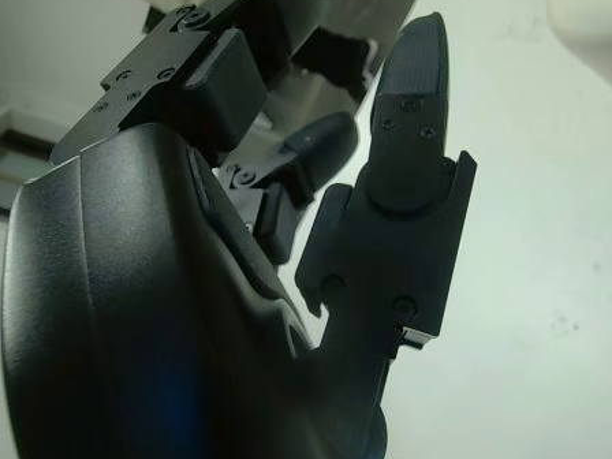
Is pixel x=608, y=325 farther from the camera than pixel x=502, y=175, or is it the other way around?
Pixel x=502, y=175
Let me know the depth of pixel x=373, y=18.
1900 mm
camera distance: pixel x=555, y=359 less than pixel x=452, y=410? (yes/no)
Yes
